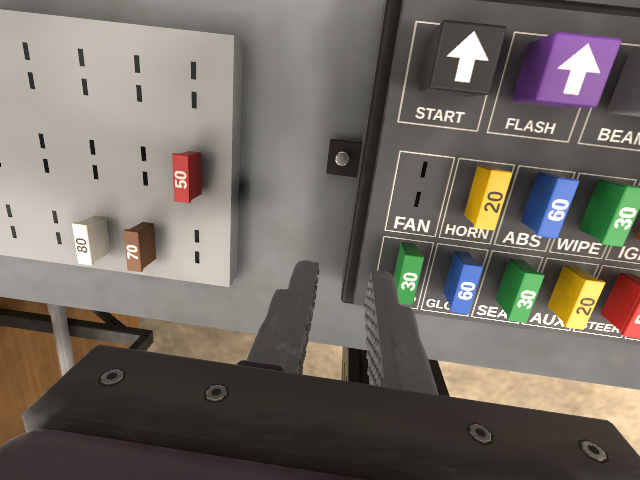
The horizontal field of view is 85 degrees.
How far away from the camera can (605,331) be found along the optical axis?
0.714ft

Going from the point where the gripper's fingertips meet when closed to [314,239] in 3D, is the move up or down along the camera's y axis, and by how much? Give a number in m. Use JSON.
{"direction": "up", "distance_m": 0.021}

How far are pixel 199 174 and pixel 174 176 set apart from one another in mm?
20

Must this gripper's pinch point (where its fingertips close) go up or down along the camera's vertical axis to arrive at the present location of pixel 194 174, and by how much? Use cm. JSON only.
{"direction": "up", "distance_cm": 6.3}

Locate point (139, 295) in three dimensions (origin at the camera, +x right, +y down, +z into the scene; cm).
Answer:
(-15.5, 4.8, 29.8)

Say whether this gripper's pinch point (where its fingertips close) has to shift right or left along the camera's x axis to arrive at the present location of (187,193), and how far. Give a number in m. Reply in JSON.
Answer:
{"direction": "left", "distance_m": 0.094}

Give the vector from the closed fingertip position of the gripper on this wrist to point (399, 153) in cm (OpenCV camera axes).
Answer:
(3.3, -6.8, 2.8)

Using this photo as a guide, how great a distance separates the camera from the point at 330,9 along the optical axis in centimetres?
21.2

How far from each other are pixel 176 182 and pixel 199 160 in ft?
0.076

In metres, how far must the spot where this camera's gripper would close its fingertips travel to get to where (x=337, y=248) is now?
0.106

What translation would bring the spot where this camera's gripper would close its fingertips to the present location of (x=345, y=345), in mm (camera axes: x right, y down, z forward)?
(12, 70, 136)

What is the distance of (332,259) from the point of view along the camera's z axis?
0.271m

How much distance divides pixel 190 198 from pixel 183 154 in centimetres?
2.8

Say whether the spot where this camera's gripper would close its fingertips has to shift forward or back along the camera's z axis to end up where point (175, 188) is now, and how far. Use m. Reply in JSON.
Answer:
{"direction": "forward", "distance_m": 0.057}

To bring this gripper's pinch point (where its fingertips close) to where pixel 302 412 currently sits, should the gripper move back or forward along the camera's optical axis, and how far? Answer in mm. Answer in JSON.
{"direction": "back", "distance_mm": 97}

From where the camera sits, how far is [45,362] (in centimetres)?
83.9

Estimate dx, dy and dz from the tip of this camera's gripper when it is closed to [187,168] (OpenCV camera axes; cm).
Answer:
(-9.2, -6.5, 5.1)

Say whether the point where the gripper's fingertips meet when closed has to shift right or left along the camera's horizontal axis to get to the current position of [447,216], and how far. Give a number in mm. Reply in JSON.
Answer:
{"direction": "right", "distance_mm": 63}

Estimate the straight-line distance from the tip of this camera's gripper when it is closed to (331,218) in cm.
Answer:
10.4

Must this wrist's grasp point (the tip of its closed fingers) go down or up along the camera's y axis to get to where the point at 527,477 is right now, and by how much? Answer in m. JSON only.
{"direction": "down", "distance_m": 0.019}
